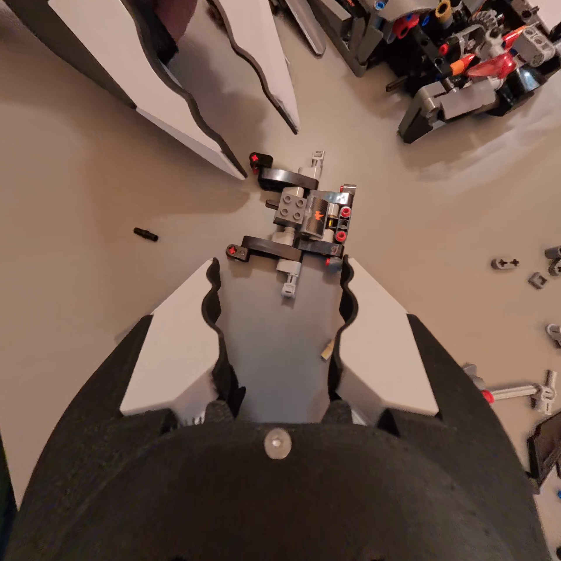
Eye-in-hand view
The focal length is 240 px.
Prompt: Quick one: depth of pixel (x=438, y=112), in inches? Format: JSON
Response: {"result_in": 5.8}

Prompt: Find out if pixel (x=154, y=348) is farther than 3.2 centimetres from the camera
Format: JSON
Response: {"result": true}

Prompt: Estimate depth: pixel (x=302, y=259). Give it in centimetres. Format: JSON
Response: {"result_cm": 16.1}

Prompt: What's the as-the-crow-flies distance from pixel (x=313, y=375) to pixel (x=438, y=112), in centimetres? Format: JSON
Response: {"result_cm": 18.3}

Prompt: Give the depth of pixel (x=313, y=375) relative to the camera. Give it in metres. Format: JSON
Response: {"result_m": 0.149}

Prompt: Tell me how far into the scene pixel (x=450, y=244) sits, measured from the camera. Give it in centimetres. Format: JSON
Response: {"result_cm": 15.9}

